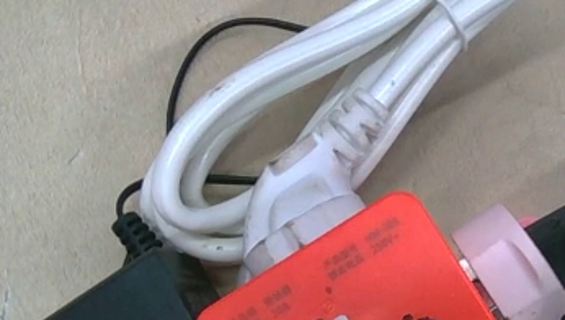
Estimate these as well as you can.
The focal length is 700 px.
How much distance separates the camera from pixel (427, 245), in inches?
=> Its depth is about 6.0 in.
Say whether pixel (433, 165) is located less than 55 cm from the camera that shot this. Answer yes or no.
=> yes
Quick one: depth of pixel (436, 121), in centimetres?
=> Maybe 24.0 cm.
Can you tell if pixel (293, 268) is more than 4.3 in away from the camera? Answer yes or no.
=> yes
